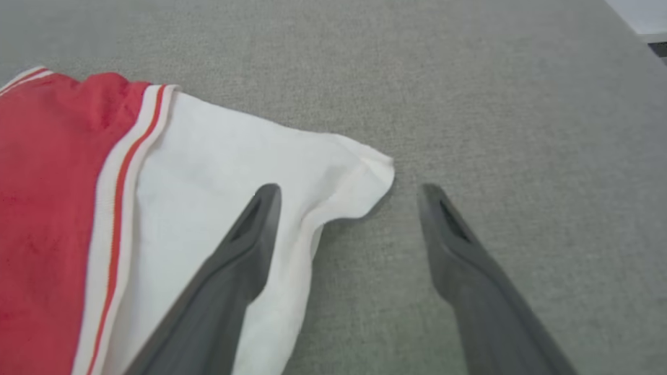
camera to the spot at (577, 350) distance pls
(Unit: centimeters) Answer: The camera is 12.6 centimeters from the spot at (577, 350).
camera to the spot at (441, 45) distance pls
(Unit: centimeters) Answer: The camera is 21.1 centimeters from the spot at (441, 45).
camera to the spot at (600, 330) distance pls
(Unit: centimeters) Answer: The camera is 12.8 centimeters from the spot at (600, 330).
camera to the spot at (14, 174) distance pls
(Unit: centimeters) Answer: The camera is 17.0 centimeters from the spot at (14, 174).
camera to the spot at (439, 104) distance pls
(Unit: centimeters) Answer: The camera is 18.8 centimeters from the spot at (439, 104).
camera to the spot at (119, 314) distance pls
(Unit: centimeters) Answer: The camera is 14.0 centimeters from the spot at (119, 314).
